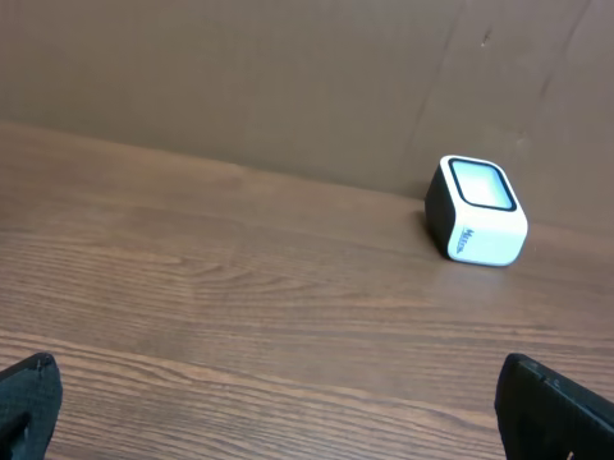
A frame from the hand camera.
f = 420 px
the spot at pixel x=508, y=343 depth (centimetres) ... 39.4
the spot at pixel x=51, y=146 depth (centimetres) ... 53.7
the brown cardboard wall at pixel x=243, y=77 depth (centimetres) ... 57.2
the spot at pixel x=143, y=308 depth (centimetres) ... 32.5
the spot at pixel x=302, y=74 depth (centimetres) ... 57.0
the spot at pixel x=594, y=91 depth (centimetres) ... 57.6
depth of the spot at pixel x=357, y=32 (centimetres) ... 54.3
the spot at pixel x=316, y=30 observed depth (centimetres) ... 54.2
